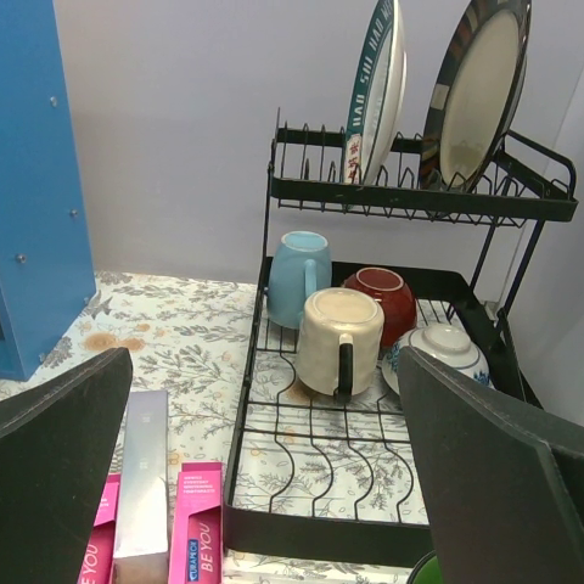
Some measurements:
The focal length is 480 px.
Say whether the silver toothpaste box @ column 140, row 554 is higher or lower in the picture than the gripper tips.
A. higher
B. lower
B
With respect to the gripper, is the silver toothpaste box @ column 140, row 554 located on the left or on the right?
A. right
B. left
B
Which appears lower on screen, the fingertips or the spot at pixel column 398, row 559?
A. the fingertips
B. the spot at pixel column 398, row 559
B
